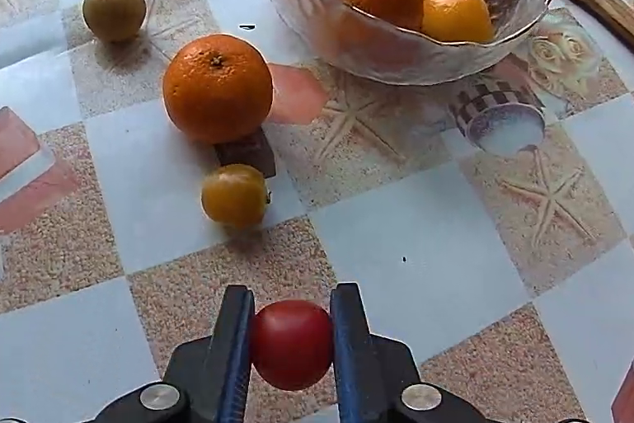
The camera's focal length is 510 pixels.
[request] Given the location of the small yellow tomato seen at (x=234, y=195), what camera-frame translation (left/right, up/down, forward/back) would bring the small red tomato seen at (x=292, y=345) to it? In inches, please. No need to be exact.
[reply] left: 1in, up: 1in and forward: 2in
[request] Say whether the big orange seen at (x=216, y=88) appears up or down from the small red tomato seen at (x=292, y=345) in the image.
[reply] up
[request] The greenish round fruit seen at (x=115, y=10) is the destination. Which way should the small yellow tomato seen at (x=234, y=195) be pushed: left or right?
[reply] left
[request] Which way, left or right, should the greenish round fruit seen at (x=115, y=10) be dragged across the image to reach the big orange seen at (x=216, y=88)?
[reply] right
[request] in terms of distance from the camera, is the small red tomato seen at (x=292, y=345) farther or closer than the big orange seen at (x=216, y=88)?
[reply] closer
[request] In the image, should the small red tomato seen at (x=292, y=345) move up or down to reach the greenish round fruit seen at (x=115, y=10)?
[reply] up
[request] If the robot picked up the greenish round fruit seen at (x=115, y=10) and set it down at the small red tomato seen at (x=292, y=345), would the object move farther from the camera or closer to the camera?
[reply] closer
